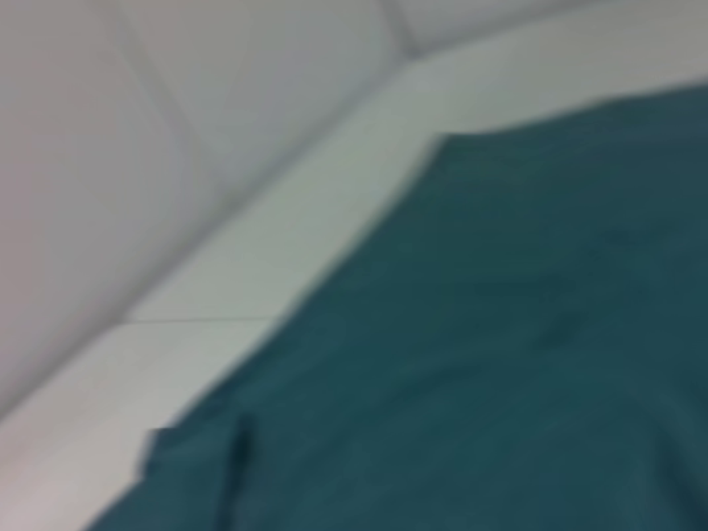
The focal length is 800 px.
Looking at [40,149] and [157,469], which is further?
[40,149]

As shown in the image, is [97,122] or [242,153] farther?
[242,153]

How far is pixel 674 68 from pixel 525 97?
0.17m

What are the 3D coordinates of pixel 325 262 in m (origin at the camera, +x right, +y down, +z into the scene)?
(-0.026, -0.003, 0.736)

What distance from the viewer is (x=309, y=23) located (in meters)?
1.13

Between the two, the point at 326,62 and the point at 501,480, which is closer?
the point at 501,480

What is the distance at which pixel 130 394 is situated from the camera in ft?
2.33

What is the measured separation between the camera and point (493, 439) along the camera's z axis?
1.318ft

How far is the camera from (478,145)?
30.42 inches

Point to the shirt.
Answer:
(542, 363)

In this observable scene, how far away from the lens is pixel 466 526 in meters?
0.36

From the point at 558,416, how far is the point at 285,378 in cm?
23.1

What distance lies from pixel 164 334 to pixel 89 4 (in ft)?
1.32

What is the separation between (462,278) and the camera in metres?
0.56

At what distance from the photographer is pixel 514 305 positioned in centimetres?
50.1

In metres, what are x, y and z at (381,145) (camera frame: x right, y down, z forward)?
(0.032, -0.143, 0.959)

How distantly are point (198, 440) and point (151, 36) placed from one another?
597 millimetres

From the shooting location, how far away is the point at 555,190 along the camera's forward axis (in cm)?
60.9
